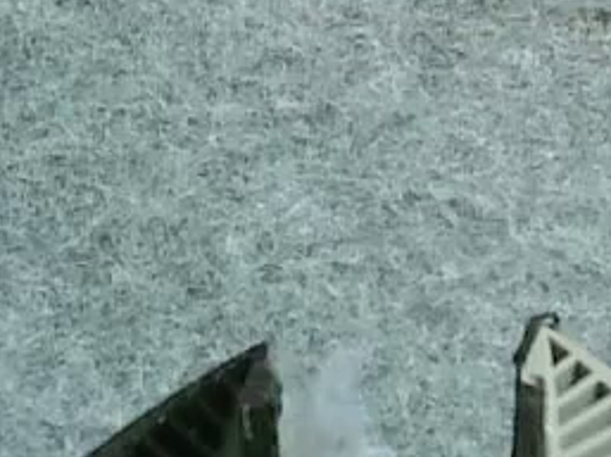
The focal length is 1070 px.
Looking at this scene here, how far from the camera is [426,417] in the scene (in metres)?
0.168

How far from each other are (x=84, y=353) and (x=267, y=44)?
5.9 centimetres

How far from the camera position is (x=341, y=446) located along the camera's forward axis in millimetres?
168

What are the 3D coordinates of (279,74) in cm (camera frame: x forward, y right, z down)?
(18.0, -0.4, -2.6)

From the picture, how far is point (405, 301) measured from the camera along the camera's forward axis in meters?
0.172

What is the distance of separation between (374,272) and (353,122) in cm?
2.5

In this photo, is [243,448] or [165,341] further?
[165,341]

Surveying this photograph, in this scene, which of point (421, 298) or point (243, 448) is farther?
point (421, 298)

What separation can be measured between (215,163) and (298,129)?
0.049 feet

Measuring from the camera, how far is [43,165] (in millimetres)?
178

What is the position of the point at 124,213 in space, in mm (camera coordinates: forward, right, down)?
(176, -30, -3)

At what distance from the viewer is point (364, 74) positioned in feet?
0.589

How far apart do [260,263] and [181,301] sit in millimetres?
14

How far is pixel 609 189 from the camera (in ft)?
0.573

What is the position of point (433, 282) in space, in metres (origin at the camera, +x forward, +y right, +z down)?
(0.172, 0.021, 0.009)

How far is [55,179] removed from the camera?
17.8 centimetres

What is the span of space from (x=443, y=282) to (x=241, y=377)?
5.2 cm

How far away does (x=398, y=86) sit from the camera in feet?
0.587

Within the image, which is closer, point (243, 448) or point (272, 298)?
point (243, 448)

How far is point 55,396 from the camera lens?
0.561 feet

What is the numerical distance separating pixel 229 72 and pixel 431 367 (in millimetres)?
59
